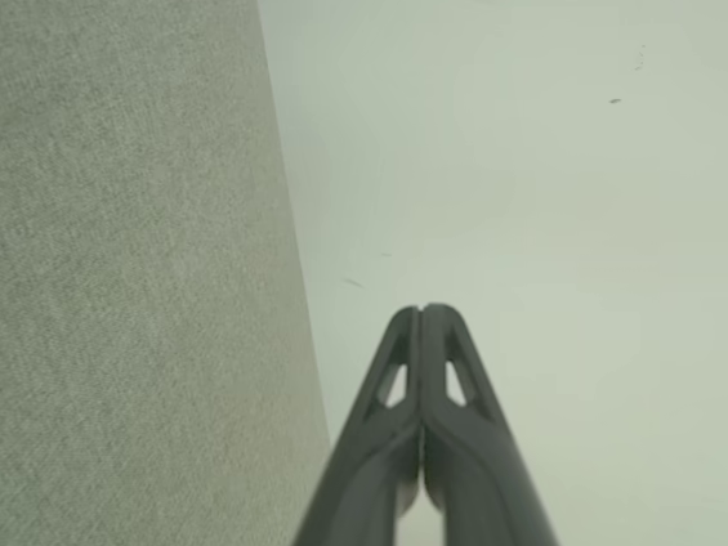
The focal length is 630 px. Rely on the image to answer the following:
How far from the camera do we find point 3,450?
0.612ft

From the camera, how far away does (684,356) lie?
0.58m

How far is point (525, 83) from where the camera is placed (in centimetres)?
53.9

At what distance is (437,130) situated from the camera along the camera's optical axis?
0.57 metres

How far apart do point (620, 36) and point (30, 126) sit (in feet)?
1.48

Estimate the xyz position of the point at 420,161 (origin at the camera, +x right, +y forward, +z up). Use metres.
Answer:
(0.054, 0.588, 0.104)

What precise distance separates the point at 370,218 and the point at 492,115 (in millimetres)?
152

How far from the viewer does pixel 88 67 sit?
0.784 feet

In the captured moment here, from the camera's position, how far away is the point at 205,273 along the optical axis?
1.115ft

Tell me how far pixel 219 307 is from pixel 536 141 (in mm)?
337

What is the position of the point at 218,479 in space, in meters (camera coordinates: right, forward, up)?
(-0.078, 0.336, -0.111)

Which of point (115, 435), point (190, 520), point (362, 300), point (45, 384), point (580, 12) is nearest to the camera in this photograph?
point (45, 384)

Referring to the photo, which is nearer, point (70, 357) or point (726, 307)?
point (70, 357)

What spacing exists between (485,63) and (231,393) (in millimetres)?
357

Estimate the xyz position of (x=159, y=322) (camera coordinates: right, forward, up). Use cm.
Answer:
(-9.0, 28.2, -2.2)

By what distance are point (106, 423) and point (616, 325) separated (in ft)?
1.58

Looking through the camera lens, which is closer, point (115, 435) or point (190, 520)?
point (115, 435)

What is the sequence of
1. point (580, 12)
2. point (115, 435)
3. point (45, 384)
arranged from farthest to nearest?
point (580, 12) > point (115, 435) > point (45, 384)

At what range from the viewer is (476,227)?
59.8 centimetres

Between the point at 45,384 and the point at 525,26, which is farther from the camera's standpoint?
the point at 525,26

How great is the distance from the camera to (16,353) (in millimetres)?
193

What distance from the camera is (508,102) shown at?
55.0cm

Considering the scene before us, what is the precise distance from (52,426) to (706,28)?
0.52 meters
